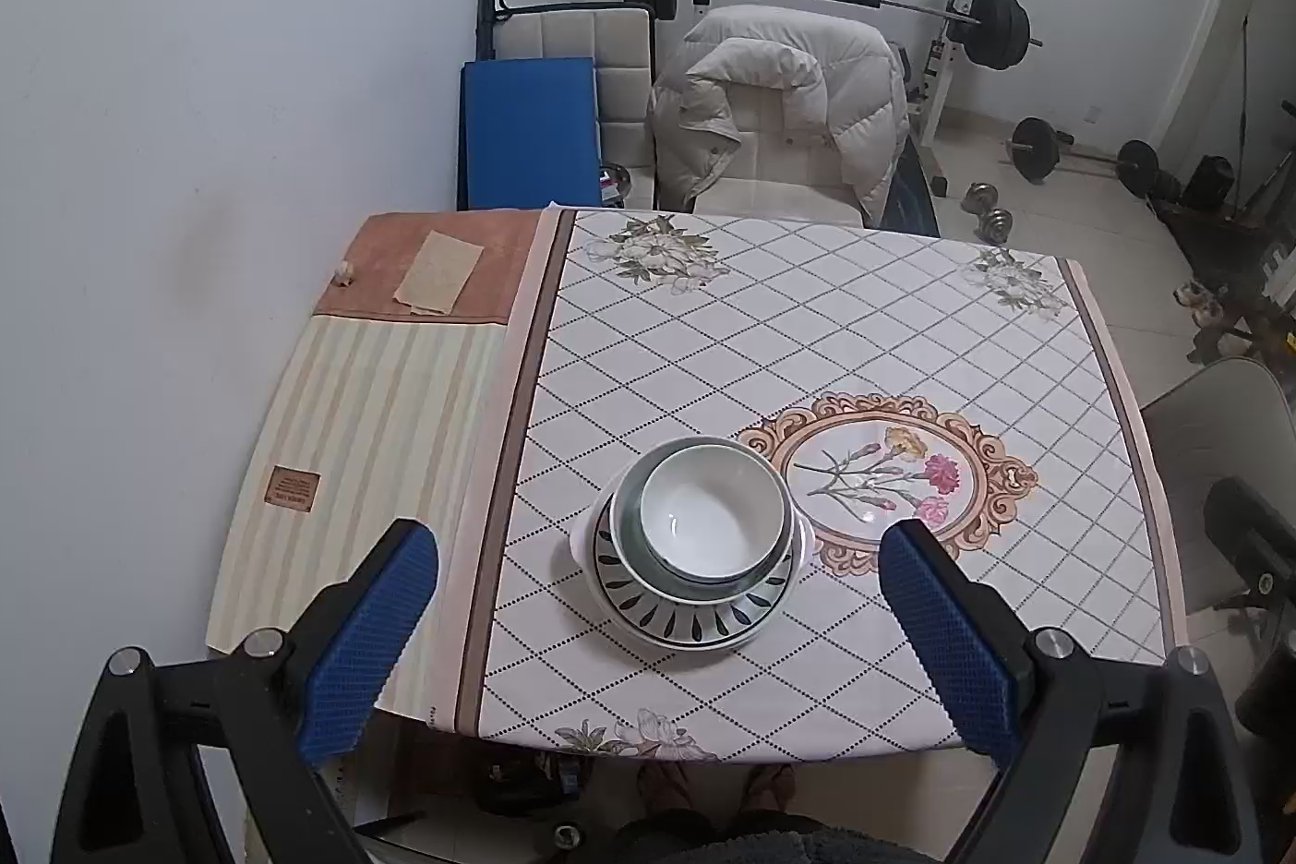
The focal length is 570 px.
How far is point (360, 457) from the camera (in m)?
0.592
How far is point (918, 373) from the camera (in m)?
0.650
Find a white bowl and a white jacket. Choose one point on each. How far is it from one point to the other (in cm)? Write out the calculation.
White bowl: at (714, 500), depth ≈ 46.3 cm
White jacket: at (837, 76), depth ≈ 109.7 cm
Difference across the image ≈ 82.5 cm
Depth difference = 109.7 - 46.3 = 63.4 cm
Distance = √(difference across the image² + depth difference²) = √(82.5² + 63.4²) = 104.0 cm
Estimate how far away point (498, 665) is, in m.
0.467
